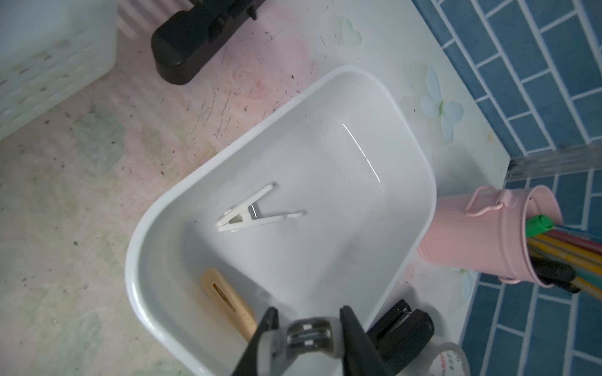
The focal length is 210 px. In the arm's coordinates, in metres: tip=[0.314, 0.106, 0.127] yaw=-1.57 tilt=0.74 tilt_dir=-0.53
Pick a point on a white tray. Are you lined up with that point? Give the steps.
White tray: at (361, 153)
Where the gripper would land if it went straight down: (305, 315)
Gap right in the picture ≈ 0.116 m
Gap up in the picture ≈ 0.119 m
Picture right, in the arm's axes = (cos(yaw), sin(yaw)) = (cos(-1.57), sin(-1.57)) = (0.001, -1.000)
Picture up, in the arm's axes = (-sin(yaw), cos(yaw)) = (1.000, 0.001)
Move = gap right × picture right + gap up × picture up = 0.116 × (0.001, -1.000) + 0.119 × (1.000, 0.001) = (0.119, -0.116) m
Goal = tip + move = (0.314, 0.106) + (0.119, -0.116) = (0.433, -0.010) m
Length of the move = √(0.119² + (-0.116)²) = 0.166 m
Lined up (within 0.02 m)? 0.166 ≥ 0.02, so no
